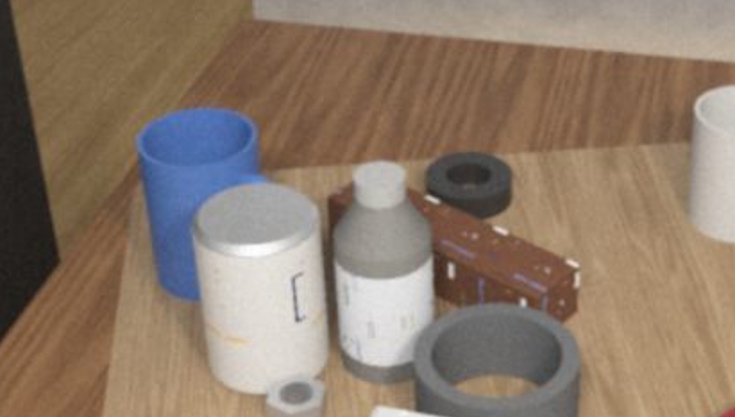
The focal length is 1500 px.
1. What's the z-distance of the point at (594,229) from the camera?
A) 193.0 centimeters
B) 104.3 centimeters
B
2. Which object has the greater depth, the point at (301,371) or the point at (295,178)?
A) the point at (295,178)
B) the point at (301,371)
A
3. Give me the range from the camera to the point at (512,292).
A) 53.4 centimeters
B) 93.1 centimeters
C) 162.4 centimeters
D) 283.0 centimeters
B
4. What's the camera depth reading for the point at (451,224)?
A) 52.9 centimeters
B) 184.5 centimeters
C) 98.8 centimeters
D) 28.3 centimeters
C
